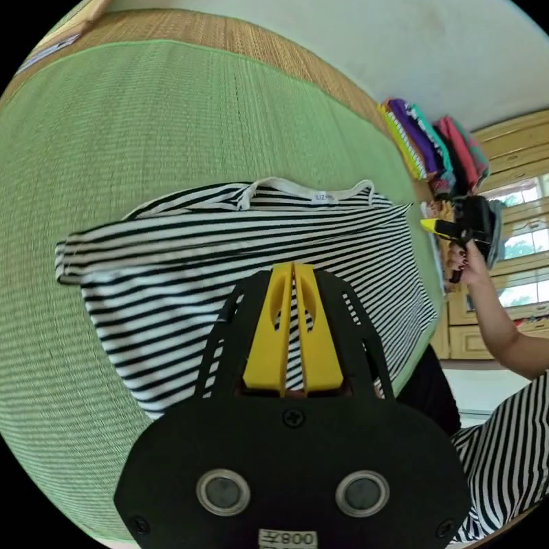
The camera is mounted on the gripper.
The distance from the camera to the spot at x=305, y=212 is 23.4 cm.
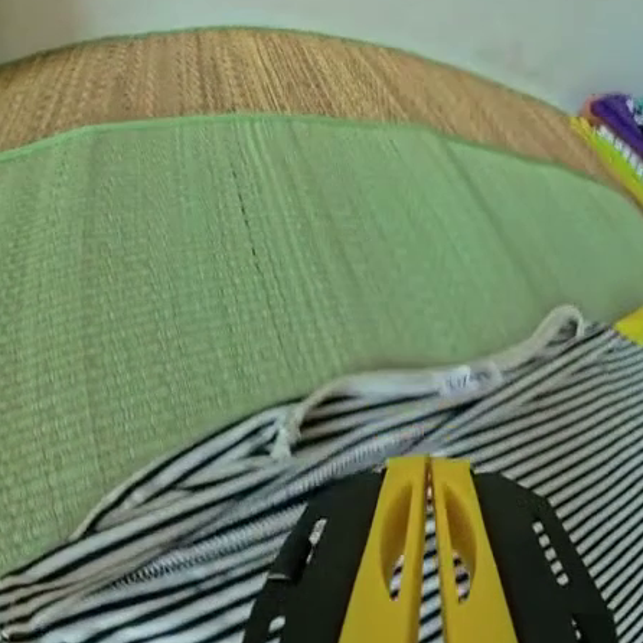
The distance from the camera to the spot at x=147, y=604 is 14.5 cm.
